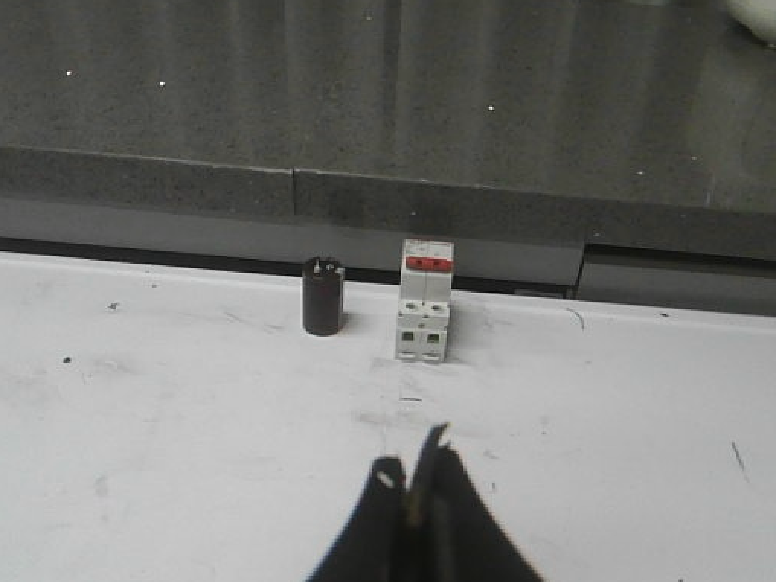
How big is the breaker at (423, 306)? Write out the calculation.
True size: about 8.3 cm
Opposite edges: (420, 358), (429, 241)
Size in the image = sqrt((429 - 420)^2 + (358 - 241)^2) = 117 px
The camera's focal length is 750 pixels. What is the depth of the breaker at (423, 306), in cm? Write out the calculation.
Distance from the camera = focal length * true size / size in the image = 750 * 8.3 / 117 = 53.2 cm
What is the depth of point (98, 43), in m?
0.755
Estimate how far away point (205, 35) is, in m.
0.798
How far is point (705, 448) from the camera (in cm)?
48.1
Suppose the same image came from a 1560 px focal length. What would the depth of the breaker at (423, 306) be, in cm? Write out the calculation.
Distance from the camera = focal length * true size / size in the image = 1560 * 8.3 / 117 = 110.7 cm
